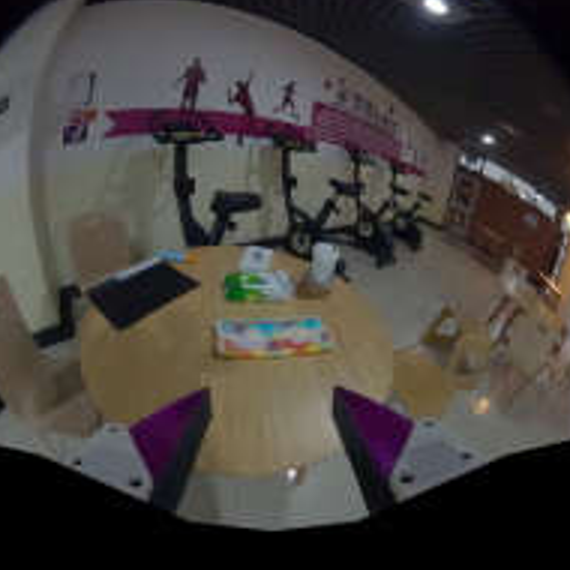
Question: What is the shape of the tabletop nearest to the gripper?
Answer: It is round.

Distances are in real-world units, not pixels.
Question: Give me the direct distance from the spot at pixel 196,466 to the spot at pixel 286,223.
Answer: Around 310 cm.

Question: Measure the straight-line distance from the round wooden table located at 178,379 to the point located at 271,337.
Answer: Around 25 cm.

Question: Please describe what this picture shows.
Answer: A gripper with two purple-padded fingers faces a table holding a few items, including a green and white packet, a colourful patterned item and a pale cup, with a row of exercise bikes along a decorated wall behind it.

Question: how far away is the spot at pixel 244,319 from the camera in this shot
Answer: Around 71 cm.

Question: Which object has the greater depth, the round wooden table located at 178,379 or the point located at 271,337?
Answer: The point located at 271,337.

